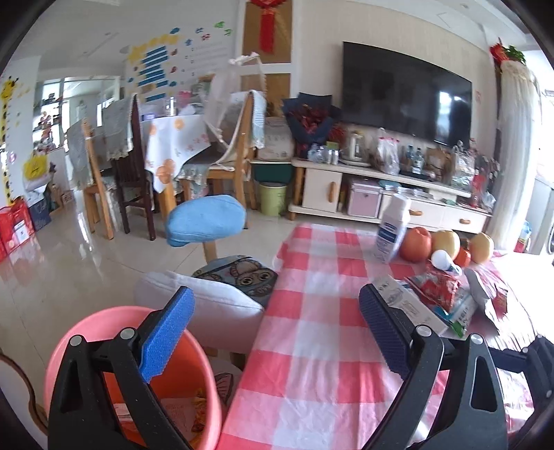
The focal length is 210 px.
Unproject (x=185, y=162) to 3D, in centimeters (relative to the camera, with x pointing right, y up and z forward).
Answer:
(-60.9, 43.6, 126.0)

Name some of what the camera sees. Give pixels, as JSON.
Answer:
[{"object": "pink bucket", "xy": [86, 332]}]

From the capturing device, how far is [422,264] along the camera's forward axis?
0.386m

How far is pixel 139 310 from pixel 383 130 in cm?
161.6

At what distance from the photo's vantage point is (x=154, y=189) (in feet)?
3.564

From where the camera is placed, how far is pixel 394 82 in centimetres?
117.5

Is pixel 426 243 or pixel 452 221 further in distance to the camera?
pixel 452 221

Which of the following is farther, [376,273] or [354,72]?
[354,72]

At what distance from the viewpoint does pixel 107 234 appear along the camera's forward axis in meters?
1.235

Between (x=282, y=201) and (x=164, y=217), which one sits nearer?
(x=164, y=217)

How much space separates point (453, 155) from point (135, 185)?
2308 mm

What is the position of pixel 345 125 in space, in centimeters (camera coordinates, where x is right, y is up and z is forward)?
(51.9, 80.5, 145.9)

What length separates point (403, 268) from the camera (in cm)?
37.9

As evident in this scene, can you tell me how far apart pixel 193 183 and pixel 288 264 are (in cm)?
121.6

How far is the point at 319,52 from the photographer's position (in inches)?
48.72

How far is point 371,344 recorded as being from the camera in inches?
9.03

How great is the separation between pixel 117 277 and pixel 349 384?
1.234 metres

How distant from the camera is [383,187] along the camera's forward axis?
1.382 meters
